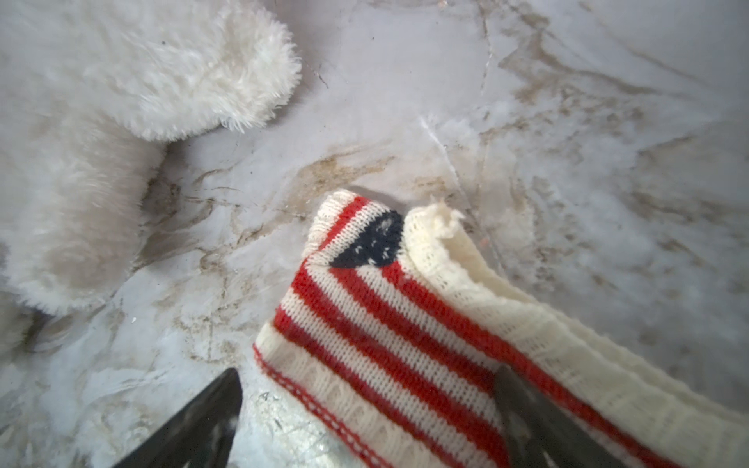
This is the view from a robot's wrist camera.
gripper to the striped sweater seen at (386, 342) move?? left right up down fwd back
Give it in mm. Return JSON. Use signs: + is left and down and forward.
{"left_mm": -8, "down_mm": -3, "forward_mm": 13}

